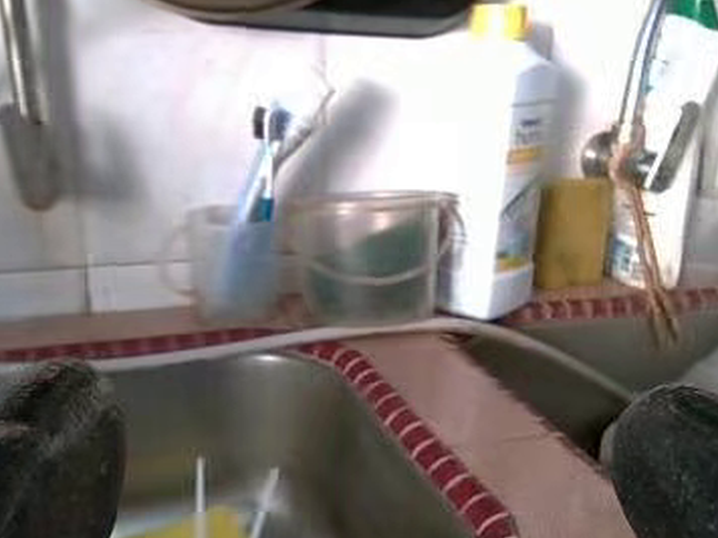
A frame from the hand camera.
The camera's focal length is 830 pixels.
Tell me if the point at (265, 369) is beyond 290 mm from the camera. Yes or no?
Yes.
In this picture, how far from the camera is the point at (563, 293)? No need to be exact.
709 mm.
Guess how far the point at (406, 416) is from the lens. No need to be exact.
479 mm.
